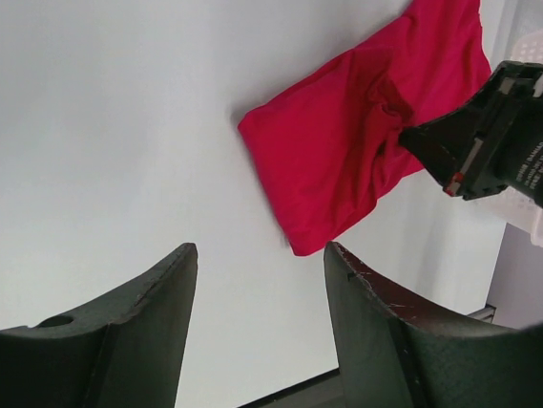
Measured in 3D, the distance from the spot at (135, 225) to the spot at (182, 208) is 4.0 centimetres.
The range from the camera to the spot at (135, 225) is 28.3 centimetres.
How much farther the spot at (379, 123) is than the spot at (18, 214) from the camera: 14.5 centimetres.
